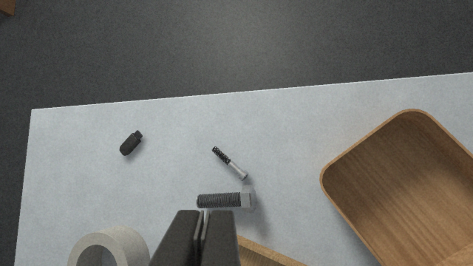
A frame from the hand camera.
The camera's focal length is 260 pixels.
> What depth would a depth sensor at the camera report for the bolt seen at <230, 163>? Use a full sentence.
The photo places the bolt seen at <230, 163> at a depth of 36.0 centimeters.
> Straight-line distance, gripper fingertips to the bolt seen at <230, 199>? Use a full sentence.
The distance from the fingertips to the bolt seen at <230, 199> is 25.7 centimeters.
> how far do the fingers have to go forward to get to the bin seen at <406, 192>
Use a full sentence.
The forward offset of the bin seen at <406, 192> from the gripper's fingertips along the gripper's pointing direction is 19.7 centimeters.
